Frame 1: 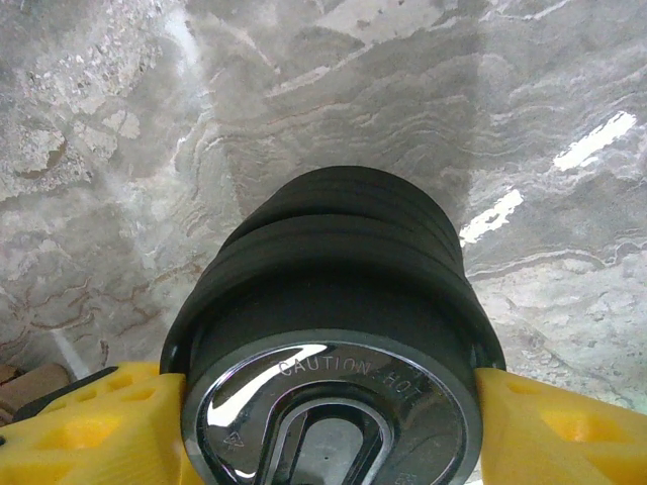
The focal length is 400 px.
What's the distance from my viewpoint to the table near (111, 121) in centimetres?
16.2 centimeters
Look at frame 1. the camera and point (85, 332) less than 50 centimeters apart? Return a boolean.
True
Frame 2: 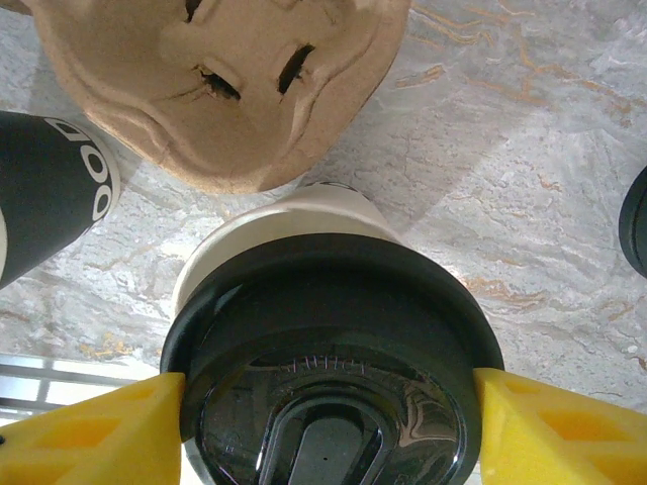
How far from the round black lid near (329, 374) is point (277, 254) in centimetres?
2.8 centimeters
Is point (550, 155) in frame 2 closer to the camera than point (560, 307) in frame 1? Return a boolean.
False
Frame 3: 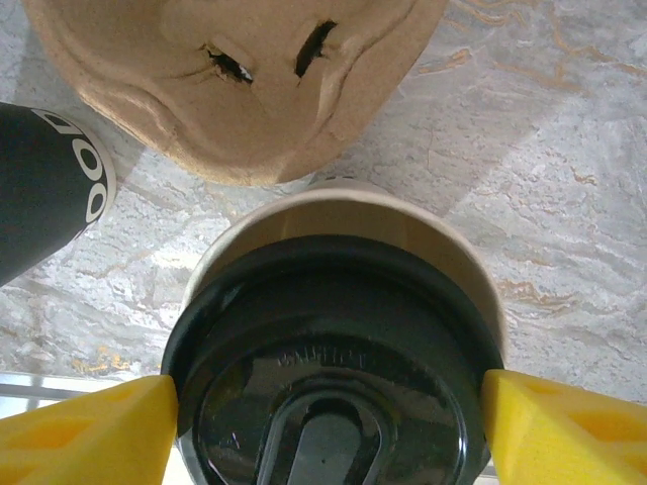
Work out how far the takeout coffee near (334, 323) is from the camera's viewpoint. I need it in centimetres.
8.0 centimeters
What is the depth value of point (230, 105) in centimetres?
13.3 centimeters
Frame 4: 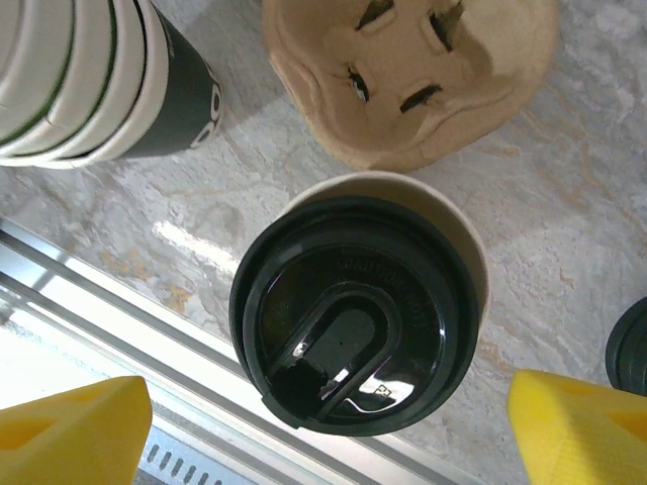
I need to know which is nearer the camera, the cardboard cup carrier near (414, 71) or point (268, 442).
The cardboard cup carrier near (414, 71)
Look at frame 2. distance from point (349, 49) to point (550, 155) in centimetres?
13.9 centimeters
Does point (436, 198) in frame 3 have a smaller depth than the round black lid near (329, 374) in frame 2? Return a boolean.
False
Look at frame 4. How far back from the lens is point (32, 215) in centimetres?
28.0 centimeters
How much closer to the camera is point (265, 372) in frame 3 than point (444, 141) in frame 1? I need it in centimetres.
5.2 centimeters
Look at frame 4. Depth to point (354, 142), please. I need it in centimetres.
16.4 centimeters
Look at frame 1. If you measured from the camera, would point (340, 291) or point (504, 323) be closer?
Point (340, 291)
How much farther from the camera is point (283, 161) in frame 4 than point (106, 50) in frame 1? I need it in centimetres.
10.5 centimeters
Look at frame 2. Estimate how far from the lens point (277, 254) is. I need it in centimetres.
8.6 centimeters
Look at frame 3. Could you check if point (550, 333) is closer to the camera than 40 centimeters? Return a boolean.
True
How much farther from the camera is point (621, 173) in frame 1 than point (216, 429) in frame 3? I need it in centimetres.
3.8 centimeters
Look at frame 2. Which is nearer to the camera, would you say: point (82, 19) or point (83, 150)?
Point (82, 19)
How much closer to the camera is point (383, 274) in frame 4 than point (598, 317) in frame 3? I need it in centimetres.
9.2 centimeters
